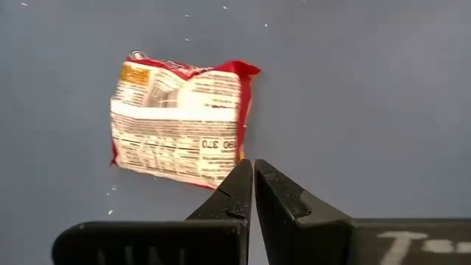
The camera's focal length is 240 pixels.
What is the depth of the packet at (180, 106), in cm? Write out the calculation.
Real span ≈ 8.8 cm
Edge pixels: (167, 177), (189, 65)
Span in the image = √((189 − 167)² + (177 − 65)²) = 114 px
Depth = focal length × real span ÷ span in the image = 240 × 8.8 ÷ 114 = 18.5 cm
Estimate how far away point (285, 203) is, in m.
0.067
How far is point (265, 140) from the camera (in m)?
0.205
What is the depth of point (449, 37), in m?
0.171
